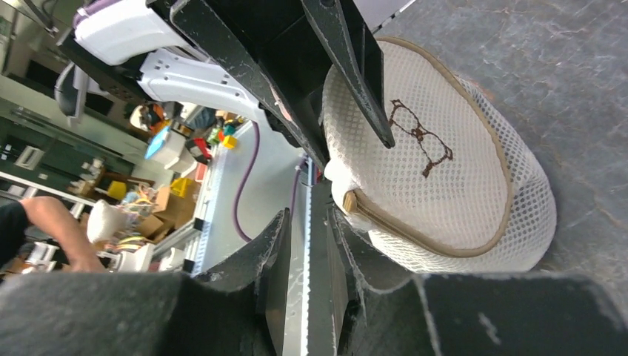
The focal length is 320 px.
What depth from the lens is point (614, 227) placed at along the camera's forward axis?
0.769 feet

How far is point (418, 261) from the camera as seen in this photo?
202mm

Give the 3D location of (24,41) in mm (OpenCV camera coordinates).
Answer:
(-3620, -1720, 3993)

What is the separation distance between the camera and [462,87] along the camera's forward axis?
0.236 meters

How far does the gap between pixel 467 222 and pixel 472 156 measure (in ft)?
0.160

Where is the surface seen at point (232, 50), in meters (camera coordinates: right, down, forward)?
(-0.043, -0.070, 0.173)

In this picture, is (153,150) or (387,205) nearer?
(387,205)

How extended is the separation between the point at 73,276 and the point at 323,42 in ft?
0.511

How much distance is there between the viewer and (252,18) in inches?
7.14

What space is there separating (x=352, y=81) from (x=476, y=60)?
0.311 metres

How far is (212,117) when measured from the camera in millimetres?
1262

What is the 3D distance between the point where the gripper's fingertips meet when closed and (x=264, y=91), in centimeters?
7.6

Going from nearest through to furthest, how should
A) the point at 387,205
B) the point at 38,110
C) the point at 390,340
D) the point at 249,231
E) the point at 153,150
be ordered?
the point at 390,340, the point at 387,205, the point at 249,231, the point at 153,150, the point at 38,110

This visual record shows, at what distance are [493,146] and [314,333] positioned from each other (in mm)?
299

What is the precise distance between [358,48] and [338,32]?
2.6 cm

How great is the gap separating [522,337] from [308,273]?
435 mm

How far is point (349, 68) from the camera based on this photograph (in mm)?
162

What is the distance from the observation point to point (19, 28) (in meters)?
3.948

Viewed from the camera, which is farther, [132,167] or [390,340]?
[132,167]

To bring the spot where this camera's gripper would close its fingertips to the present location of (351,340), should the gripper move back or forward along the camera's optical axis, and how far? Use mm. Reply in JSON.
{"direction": "back", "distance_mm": 83}

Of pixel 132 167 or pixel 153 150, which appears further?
pixel 132 167

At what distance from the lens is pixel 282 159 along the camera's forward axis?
0.647 meters

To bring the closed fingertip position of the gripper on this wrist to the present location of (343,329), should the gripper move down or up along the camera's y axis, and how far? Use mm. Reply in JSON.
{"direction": "down", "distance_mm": 20}

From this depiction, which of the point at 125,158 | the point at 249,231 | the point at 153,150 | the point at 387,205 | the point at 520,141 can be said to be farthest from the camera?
the point at 125,158

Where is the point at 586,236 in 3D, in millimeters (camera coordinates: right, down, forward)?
(210, 44, 244)

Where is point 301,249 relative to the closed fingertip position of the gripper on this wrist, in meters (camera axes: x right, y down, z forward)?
(-0.015, 0.089, 0.332)

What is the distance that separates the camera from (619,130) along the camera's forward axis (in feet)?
0.843
